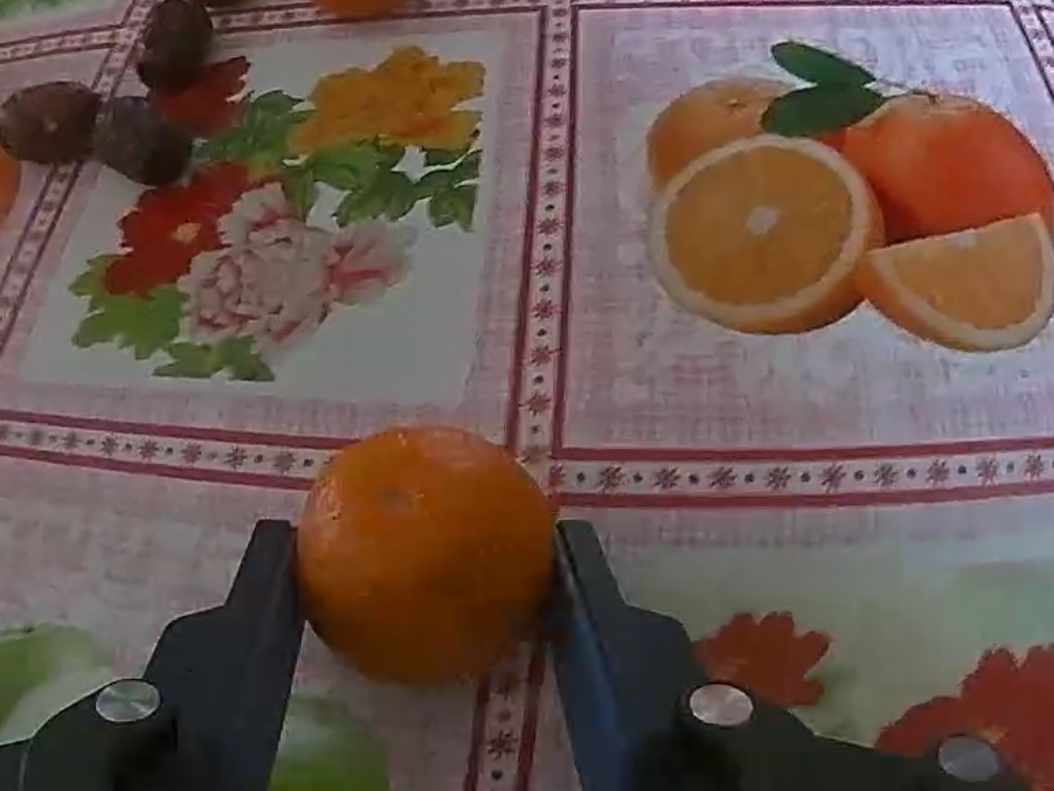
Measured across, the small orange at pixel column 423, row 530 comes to 3.3 cm.
